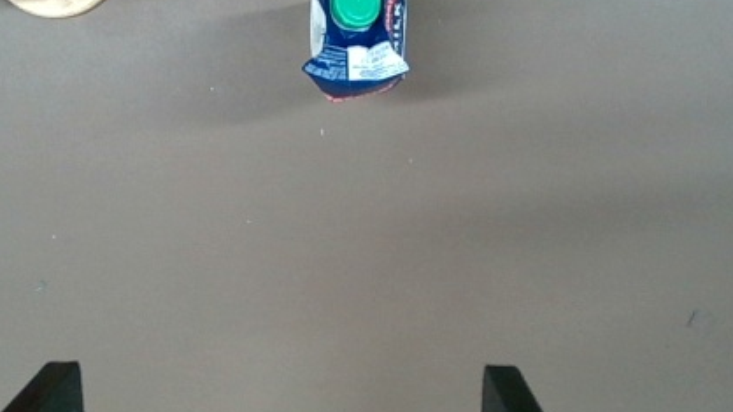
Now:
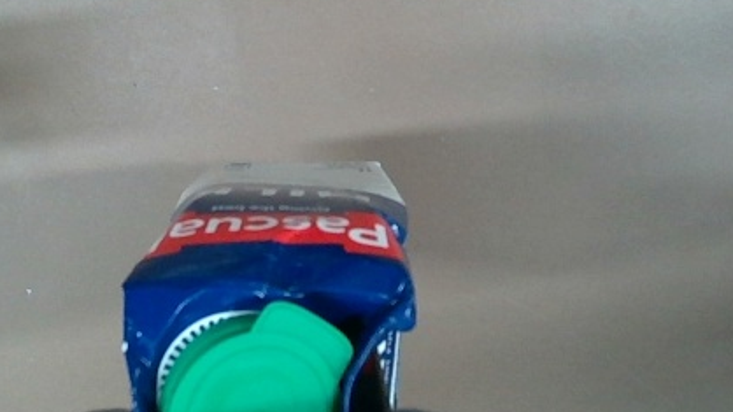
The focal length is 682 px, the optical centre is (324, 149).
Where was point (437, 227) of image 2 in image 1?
[493, 39]
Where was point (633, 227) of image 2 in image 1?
[631, 39]
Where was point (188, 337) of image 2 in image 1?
moved
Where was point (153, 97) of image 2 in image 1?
out of view
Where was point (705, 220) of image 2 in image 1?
[682, 34]
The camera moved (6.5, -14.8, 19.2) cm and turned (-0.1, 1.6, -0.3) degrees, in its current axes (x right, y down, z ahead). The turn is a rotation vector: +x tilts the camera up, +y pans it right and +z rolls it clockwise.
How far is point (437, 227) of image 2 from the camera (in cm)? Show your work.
Same point in image 1: (493, 39)
Lens distortion: small
With the camera's turn undone = (493, 39) rotated by (0.1, -1.6, 0.3) degrees = (474, 39)
Disparity in y = 39 - 227 = -188 px
Pixels from centre = 39 - 149 = -110 px
Depth = (focal length × move down - pixels from centre × move ahead) / disparity = (682 × (-14.8) - (-110) × 19.2) / (-188) = (-10093.6 - (-2112)) / (-188) = -7981.6 / (-188) = 42.5 cm
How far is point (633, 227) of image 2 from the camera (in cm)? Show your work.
Same point in image 1: (631, 39)
Lens distortion: small
With the camera's turn undone = (631, 39) rotated by (0.1, -1.6, 0.3) degrees = (609, 41)
Disparity in y = 41 - 227 = -186 px
Pixels from centre = 41 - 149 = -108 px
Depth = (focal length × move down - pixels from centre × move ahead) / disparity = (682 × (-14.8) - (-108) × 19.2) / (-186) = (-10093.6 - (-2073.6)) / (-186) = -8020 / (-186) = 43.1 cm
